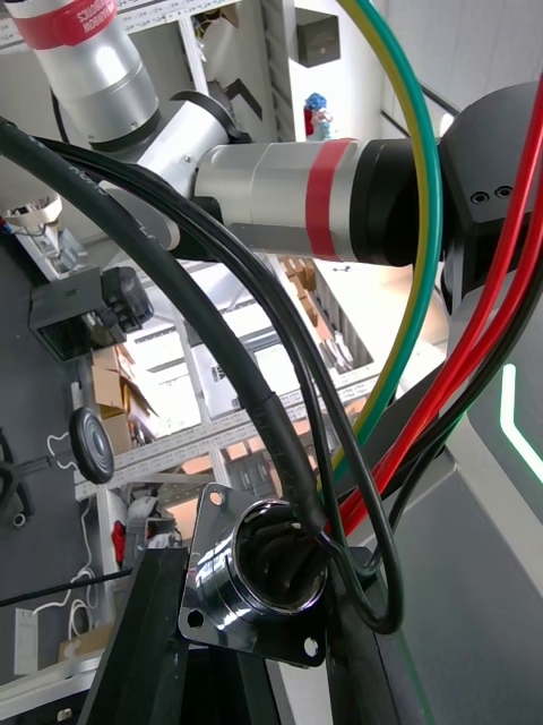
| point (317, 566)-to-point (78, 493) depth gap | 7.2ft. |
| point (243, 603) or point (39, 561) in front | Point (243, 603). |
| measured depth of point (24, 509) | 5.7ft. |
